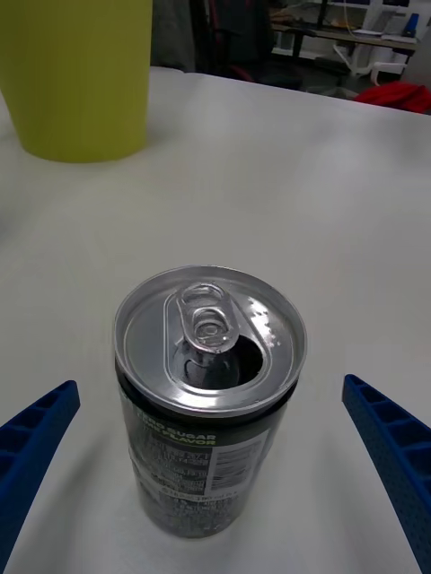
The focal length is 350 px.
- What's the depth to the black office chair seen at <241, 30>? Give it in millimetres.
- That's 2326 mm.
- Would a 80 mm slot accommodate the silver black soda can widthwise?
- Yes
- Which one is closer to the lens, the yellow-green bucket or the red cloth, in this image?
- The closer one is the yellow-green bucket.
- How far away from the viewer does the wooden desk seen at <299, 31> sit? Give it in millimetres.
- The wooden desk seen at <299, 31> sits about 2821 mm away.
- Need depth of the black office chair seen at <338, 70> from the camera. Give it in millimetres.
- The camera is 3751 mm from the black office chair seen at <338, 70>.
